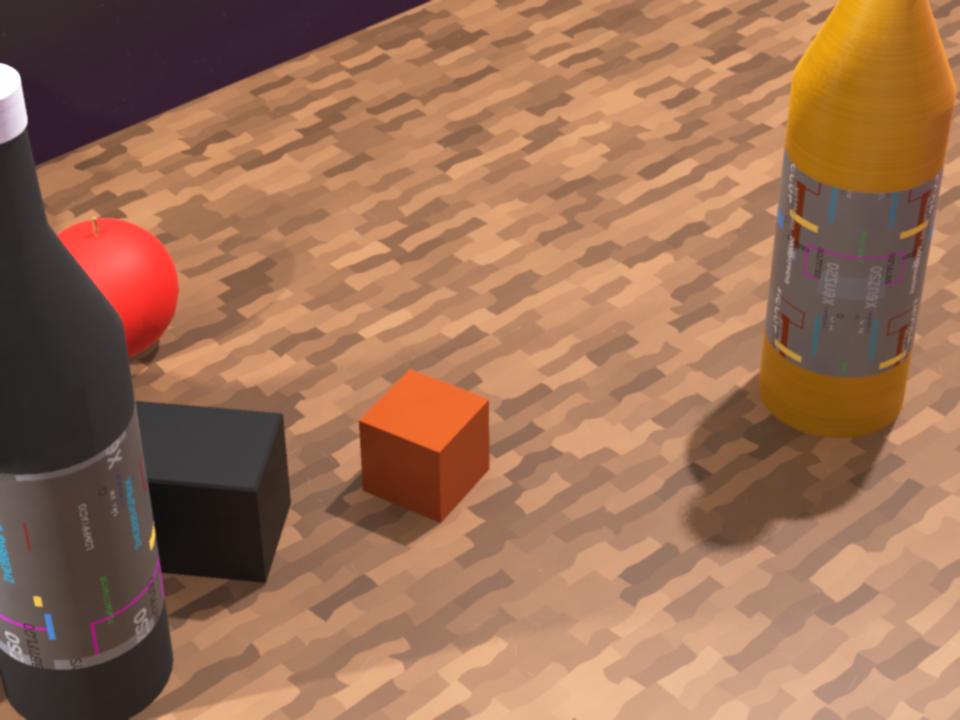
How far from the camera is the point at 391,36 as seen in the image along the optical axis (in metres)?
1.32

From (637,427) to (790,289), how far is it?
0.11m

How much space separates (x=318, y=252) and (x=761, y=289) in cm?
25.6

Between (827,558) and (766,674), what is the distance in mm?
83

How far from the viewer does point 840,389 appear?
0.97m

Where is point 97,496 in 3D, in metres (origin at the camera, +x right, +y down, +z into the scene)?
(-0.152, 0.054, 0.763)

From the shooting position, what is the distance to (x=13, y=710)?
84.6cm

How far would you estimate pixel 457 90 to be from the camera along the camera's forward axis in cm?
126.1

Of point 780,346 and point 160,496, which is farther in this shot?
point 780,346

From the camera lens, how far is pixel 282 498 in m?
0.93

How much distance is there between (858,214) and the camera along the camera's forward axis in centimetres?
90.2

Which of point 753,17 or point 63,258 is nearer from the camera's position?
point 63,258

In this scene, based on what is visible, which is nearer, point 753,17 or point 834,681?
point 834,681

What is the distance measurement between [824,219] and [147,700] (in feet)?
1.26

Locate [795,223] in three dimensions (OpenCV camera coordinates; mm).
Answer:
(152, -66, 927)

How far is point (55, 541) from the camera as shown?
0.77m

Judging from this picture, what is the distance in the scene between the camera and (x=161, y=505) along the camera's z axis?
34.75 inches

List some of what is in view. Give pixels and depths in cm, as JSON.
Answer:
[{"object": "cube", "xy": [424, 445], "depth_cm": 91.4}]
